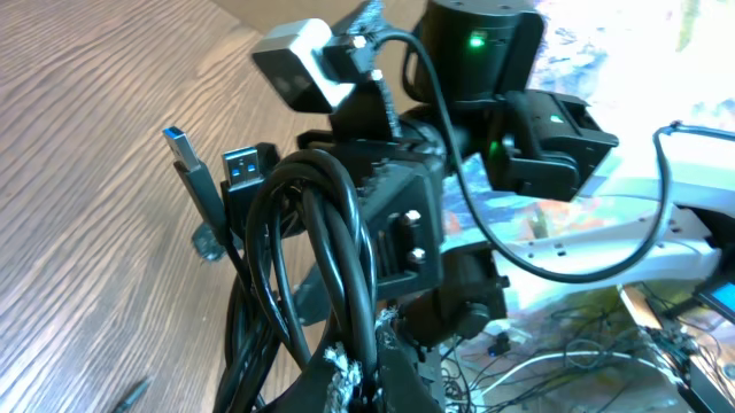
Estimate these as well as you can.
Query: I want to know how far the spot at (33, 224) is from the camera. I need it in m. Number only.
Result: 0.316
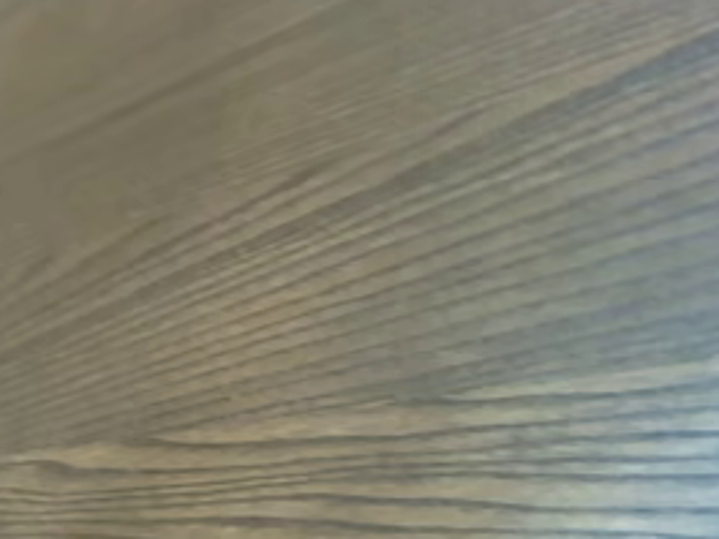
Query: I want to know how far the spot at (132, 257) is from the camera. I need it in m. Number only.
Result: 0.440
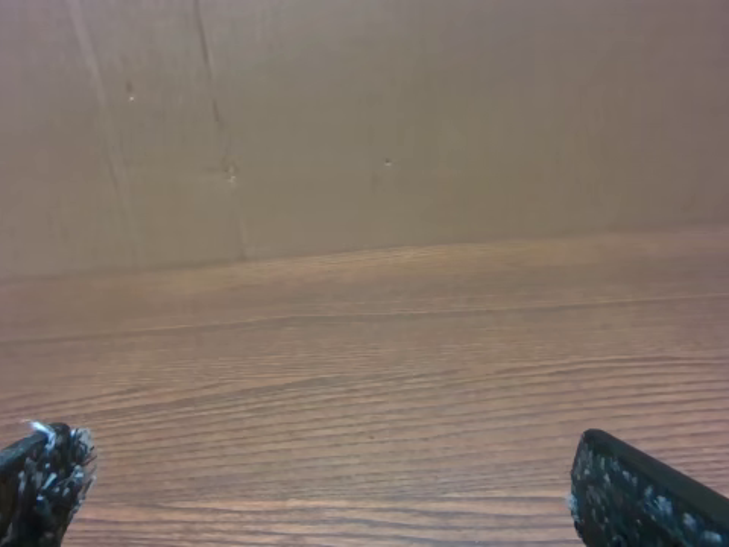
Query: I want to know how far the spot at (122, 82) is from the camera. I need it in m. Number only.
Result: 0.546
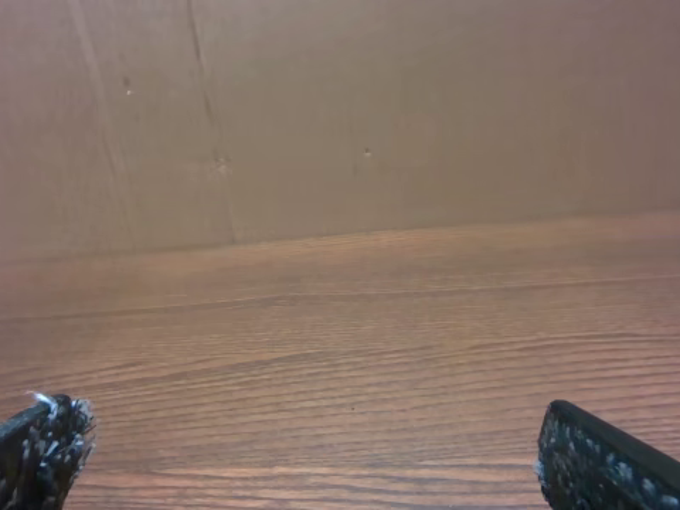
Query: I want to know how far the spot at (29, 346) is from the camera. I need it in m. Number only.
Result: 0.456
